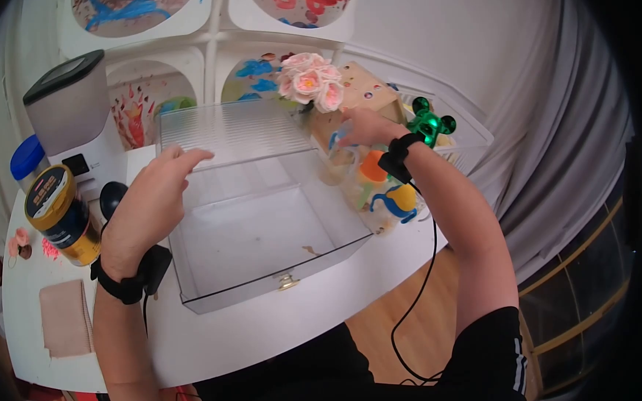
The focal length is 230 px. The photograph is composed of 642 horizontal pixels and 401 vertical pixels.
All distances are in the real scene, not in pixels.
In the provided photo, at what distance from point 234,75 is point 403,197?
0.656 m

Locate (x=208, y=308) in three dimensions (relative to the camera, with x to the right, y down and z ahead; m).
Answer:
(-0.185, 0.187, 0.319)

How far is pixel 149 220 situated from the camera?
17.1cm

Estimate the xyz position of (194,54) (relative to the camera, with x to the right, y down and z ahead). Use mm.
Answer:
(-361, -431, 483)

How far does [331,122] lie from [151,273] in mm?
594

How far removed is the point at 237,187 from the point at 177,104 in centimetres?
38.9

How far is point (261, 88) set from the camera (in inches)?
29.92

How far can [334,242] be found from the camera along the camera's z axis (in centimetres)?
48.7

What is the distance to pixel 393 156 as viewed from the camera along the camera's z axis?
0.373 meters

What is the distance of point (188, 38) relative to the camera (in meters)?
0.422

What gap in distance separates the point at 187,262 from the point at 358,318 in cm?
94.1

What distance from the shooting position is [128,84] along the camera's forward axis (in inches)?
16.07

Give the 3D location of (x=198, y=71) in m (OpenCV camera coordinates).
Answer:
(-0.365, -0.397, 0.535)

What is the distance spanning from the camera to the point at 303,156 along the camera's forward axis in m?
0.636

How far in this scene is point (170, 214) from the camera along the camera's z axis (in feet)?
0.646

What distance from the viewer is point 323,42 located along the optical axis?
66.1 cm

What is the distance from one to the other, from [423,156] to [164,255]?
1.273ft

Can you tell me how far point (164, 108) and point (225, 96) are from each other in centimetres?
21.7
